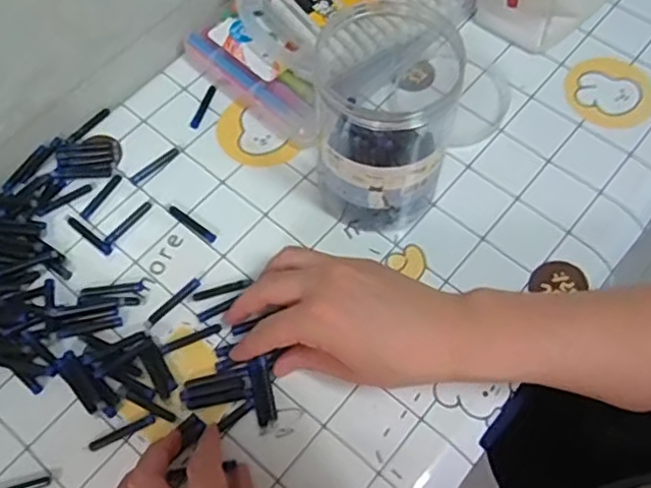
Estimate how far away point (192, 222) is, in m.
0.525
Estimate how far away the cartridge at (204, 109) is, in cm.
58.1
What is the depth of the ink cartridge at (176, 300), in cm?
49.7
